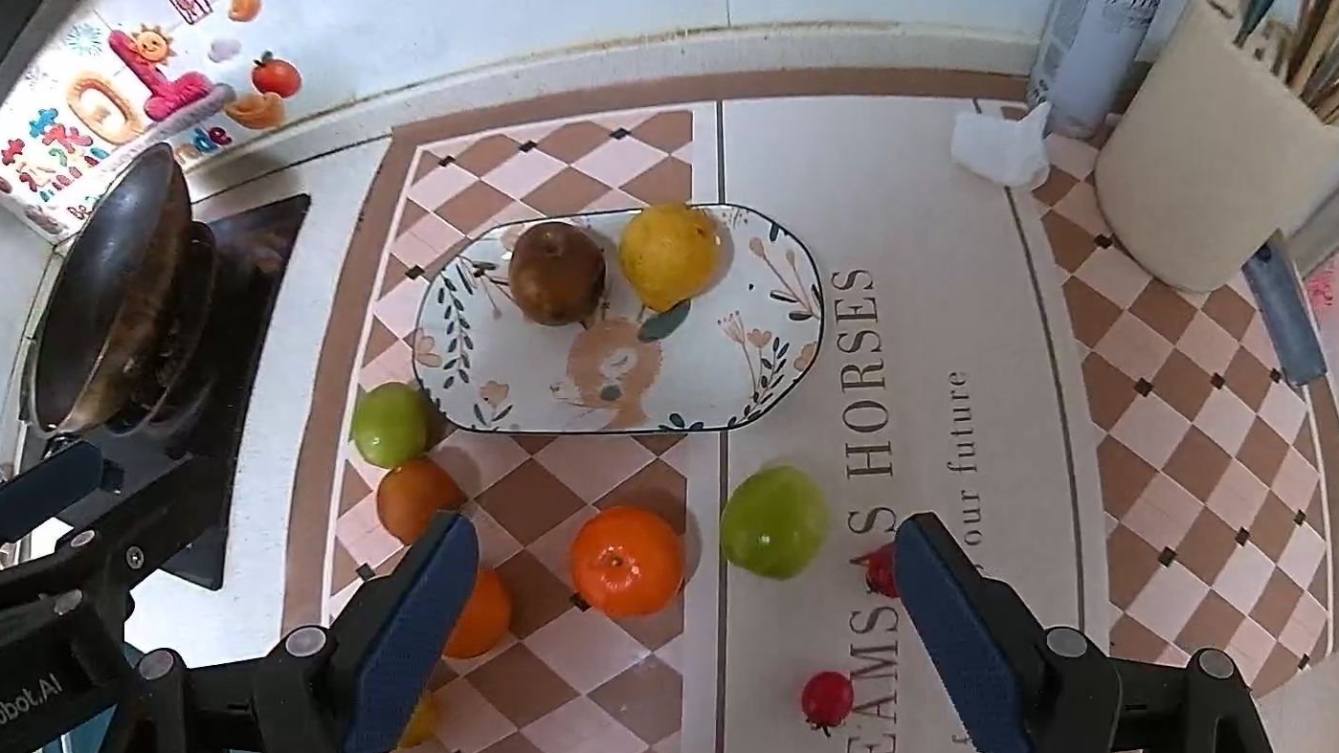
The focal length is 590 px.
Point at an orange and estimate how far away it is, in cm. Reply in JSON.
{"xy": [626, 553], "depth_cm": 29.6}
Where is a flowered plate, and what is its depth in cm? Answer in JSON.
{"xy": [711, 363], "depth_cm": 37.1}
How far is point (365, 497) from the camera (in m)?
0.379
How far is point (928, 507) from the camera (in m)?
0.323
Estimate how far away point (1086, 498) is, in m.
0.305
